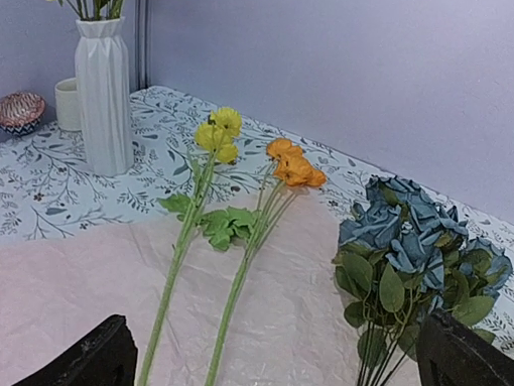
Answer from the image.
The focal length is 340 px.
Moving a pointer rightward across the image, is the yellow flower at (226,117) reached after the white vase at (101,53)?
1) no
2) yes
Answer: 2
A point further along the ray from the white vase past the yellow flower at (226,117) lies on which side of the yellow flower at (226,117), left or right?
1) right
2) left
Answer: 1
